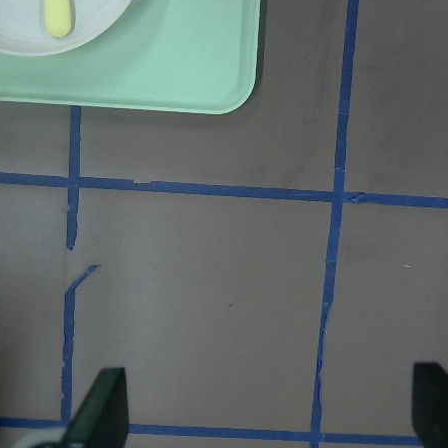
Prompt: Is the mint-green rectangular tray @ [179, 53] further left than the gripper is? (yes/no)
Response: Yes.

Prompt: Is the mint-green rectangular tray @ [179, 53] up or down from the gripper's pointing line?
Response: Up.

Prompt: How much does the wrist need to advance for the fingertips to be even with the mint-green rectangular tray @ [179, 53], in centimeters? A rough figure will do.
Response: 27cm.

